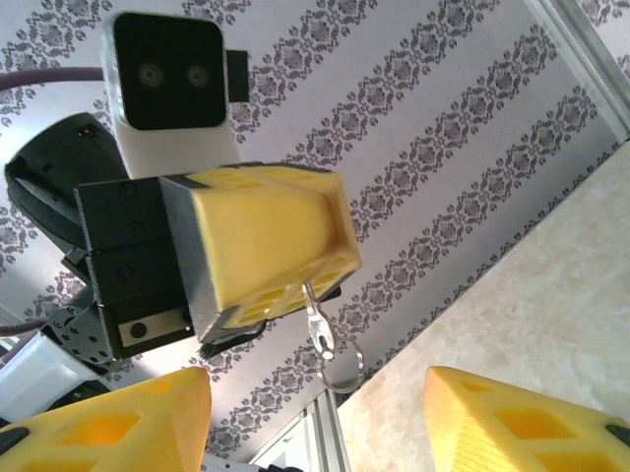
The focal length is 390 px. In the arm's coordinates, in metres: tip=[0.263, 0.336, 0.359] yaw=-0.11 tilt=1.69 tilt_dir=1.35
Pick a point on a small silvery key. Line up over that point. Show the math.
Small silvery key: at (315, 317)
Spot straight below the gripper: below the image
Gap right in the image: about 0.006 m
Gap up in the image: about 0.021 m
Image right, in the arm's axes = (cos(yaw), sin(yaw)) = (cos(-0.11), sin(-0.11)) = (0.994, -0.110)
Image up, in the arm's axes = (-sin(yaw), cos(yaw)) = (0.110, 0.994)
Move = gap right * image right + gap up * image up = 0.006 * (0.994, -0.110) + 0.021 * (0.110, 0.994) = (0.008, 0.020) m
Target = tip + move = (0.263, 0.336) + (0.008, 0.020) = (0.271, 0.356) m
Length of the move = sqrt(0.008^2 + 0.020^2) = 0.022 m
Lined up before moving (within 0.02 m)? 0.022 >= 0.02, so no
